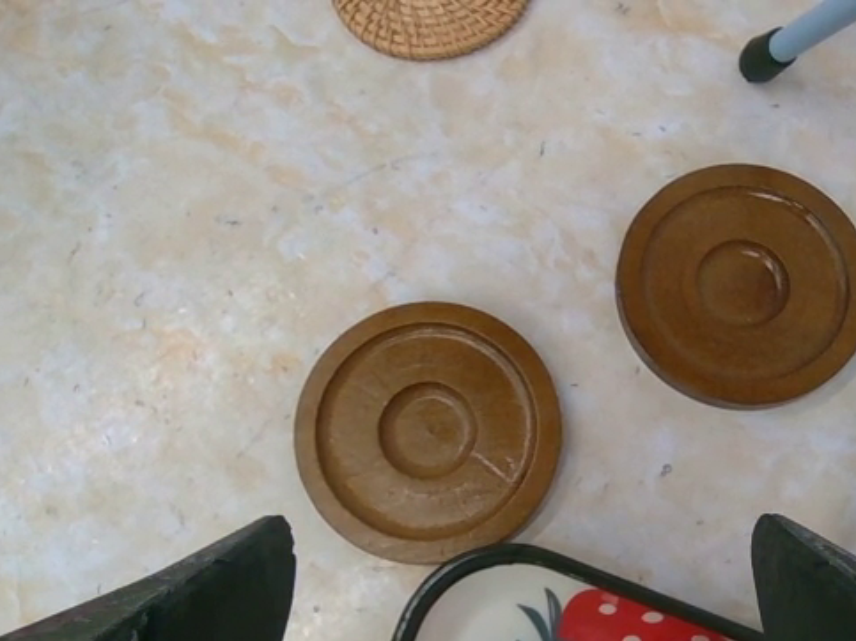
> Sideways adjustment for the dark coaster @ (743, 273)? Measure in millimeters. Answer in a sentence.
I'd say 91 millimetres to the right.
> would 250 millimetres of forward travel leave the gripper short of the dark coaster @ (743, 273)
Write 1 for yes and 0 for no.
0
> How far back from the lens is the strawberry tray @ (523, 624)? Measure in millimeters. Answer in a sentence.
It's 304 millimetres away.
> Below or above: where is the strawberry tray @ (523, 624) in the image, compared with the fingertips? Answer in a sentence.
In the image, the strawberry tray @ (523, 624) is below the fingertips.
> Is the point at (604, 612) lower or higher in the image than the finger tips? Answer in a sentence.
In the image, the point at (604, 612) appears lower than the finger tips.
